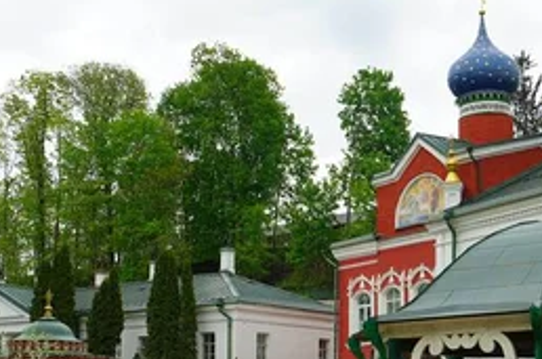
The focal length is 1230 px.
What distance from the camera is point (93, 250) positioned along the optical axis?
54968mm

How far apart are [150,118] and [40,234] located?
7076mm

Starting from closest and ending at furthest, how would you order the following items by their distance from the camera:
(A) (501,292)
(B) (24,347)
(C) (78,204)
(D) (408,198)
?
(A) (501,292) < (B) (24,347) < (D) (408,198) < (C) (78,204)

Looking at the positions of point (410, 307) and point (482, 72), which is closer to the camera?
point (410, 307)

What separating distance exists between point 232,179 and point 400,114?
25.4ft

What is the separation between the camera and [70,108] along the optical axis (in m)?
56.5

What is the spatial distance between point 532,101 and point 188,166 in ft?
55.5

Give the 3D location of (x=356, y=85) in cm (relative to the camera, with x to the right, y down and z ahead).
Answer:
(364, -404, 5266)

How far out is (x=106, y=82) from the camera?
2307 inches

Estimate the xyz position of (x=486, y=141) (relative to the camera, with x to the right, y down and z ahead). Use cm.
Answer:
(714, -126, 4047)

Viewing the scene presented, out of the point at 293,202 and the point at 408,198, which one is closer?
the point at 408,198

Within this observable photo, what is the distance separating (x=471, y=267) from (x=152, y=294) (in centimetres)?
2495

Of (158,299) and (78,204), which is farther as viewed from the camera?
(78,204)

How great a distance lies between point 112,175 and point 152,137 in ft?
8.23

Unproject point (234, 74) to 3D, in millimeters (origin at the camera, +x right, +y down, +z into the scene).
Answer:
(-1556, -4514, 53475)

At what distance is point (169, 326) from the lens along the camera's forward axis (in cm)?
4217

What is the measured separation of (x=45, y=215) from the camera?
177ft

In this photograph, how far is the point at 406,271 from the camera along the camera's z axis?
130 ft

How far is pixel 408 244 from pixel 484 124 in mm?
4849

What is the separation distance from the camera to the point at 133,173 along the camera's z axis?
51.2 meters

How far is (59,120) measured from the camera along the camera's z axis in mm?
54480

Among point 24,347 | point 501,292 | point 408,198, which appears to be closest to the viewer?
point 501,292

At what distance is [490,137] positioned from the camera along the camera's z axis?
4055cm
